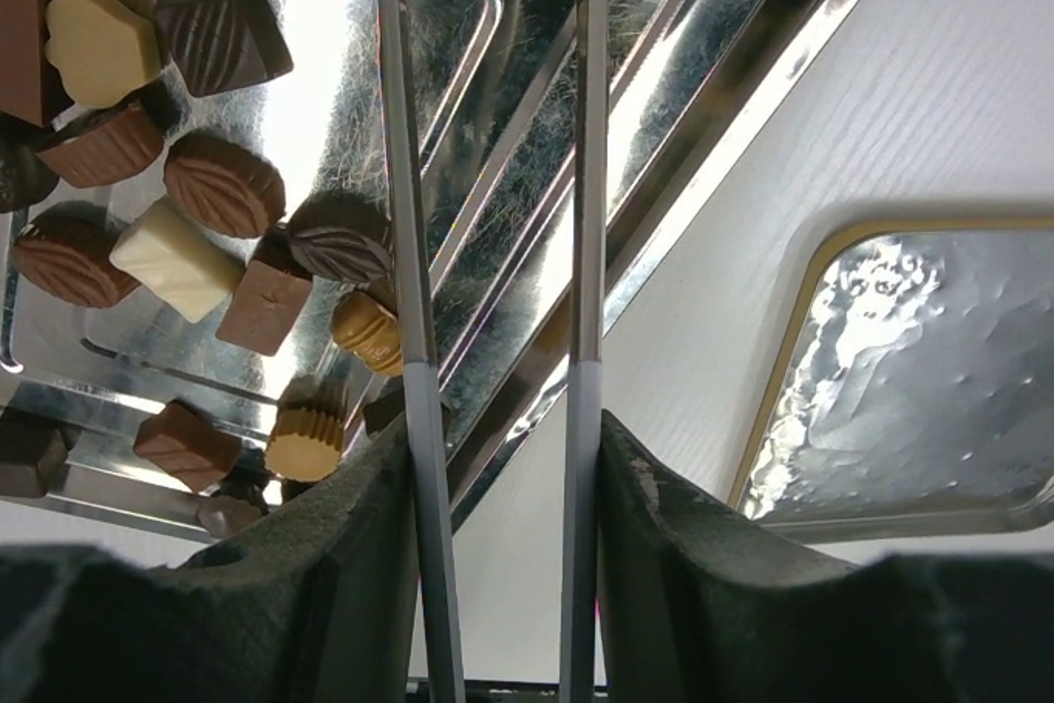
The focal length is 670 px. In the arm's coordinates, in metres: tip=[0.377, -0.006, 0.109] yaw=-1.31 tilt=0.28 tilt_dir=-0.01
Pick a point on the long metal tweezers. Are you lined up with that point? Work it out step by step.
Long metal tweezers: pixel (444, 668)
Where the gripper would land: (488, 227)
Gap right in the image ≈ -0.015 m
Gap up in the image ≈ -0.021 m
Image right, in the arm's axes = (cos(yaw), sin(yaw)) = (cos(-1.31), sin(-1.31)) = (0.258, -0.966)
Image up, in the arm's axes = (-sin(yaw), cos(yaw)) = (0.966, 0.258)
Move = gap right * image right + gap up * image up = -0.015 * (0.258, -0.966) + (-0.021) * (0.966, 0.258) = (-0.024, 0.009) m
Goal = tip + move = (0.377, -0.006) + (-0.024, 0.009) = (0.353, 0.003) m
Distance to move = sqrt((-0.024)^2 + 0.009^2) = 0.026 m
Lined up (within 0.02 m)? 0.026 >= 0.02, so no
